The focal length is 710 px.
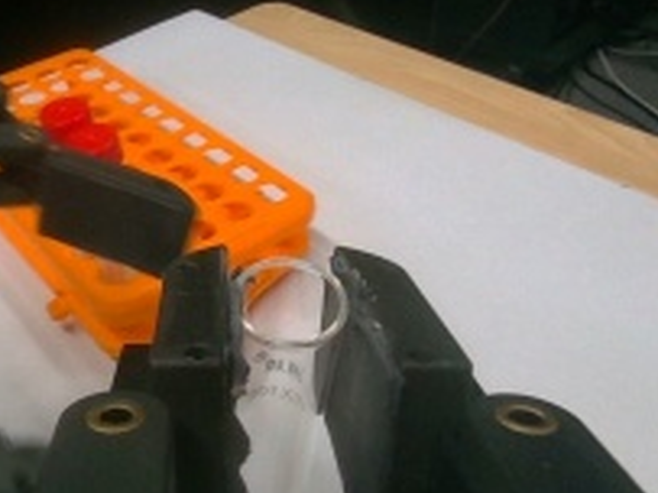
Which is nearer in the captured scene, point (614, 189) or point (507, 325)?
point (507, 325)

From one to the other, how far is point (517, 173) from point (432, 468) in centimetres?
39.3

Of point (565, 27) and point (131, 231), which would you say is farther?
point (565, 27)

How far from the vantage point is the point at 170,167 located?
369 millimetres

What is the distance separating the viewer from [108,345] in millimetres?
309

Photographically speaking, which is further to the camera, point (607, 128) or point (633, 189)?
point (607, 128)

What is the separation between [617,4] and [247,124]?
1685mm

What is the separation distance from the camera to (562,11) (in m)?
1.670

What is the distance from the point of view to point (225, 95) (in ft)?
1.712

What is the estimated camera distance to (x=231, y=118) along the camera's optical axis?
49.5 cm

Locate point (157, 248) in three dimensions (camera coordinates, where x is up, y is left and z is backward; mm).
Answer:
(0, 45, -179)

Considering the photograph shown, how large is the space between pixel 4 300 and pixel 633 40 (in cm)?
196.7

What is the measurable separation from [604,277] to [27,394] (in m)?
0.291

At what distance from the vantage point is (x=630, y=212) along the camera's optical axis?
42.5 centimetres

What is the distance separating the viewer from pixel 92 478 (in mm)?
57

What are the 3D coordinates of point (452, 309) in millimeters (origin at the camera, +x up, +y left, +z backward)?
(-32, -59, -361)

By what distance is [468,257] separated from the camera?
39.1cm
